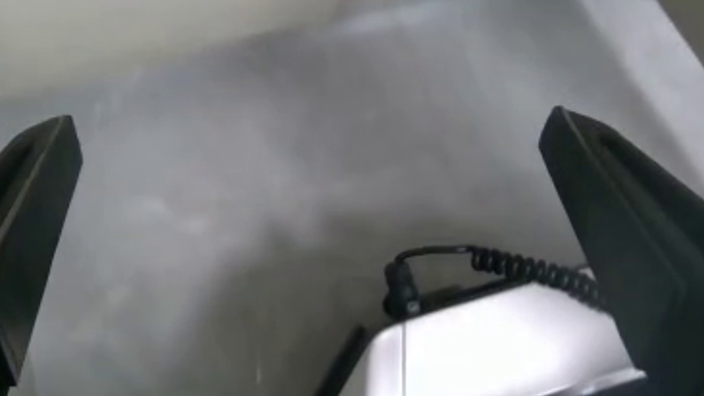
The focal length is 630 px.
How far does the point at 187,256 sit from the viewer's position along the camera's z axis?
0.765 m

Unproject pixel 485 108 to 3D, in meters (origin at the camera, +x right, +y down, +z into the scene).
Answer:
(0.176, -0.122, 0.868)

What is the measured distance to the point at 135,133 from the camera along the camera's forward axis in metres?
0.763

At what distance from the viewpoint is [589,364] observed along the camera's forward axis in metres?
0.574

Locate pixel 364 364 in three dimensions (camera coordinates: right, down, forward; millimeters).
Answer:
(8, 138, 540)

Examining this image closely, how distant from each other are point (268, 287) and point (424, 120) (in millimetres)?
300

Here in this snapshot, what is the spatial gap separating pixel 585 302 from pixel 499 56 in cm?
42.1

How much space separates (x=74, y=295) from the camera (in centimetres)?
73.2

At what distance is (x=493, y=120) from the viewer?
868 mm

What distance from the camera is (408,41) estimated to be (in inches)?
33.80

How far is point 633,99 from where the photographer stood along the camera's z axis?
2.985 ft

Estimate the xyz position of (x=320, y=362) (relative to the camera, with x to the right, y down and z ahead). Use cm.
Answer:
(-4.1, 20.0, 78.2)

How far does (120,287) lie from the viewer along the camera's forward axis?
745mm

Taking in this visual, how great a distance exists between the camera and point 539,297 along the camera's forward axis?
573mm
